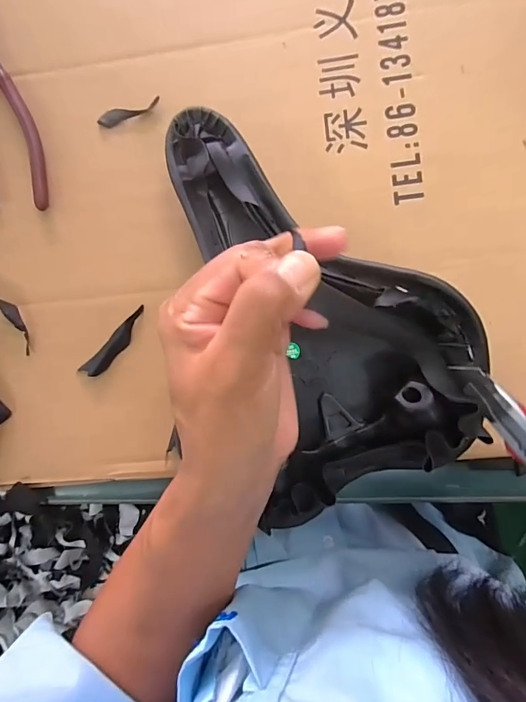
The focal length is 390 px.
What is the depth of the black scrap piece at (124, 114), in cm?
27.7
